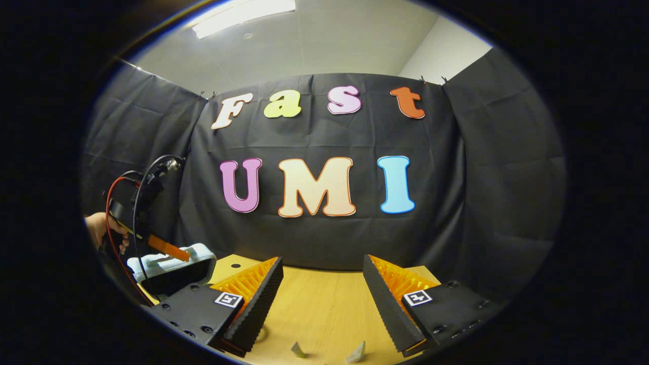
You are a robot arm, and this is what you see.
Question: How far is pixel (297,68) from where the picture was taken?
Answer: The depth is 74.2 in.

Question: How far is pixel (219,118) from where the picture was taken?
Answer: The depth is 35.5 in.

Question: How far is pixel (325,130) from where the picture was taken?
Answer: The depth is 32.6 in.

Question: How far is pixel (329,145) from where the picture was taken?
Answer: The depth is 31.8 in.

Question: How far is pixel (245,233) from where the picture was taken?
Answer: The depth is 30.7 in.

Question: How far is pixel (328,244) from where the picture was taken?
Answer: The depth is 29.1 in.

